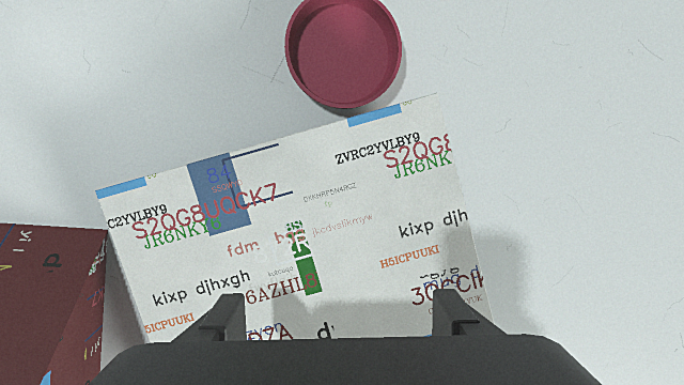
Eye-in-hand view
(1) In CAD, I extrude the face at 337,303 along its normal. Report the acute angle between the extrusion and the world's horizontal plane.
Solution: 81°
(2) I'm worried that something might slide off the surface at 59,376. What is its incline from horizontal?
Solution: 90°
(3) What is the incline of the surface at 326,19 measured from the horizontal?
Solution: 0°
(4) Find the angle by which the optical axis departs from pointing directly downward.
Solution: 10°
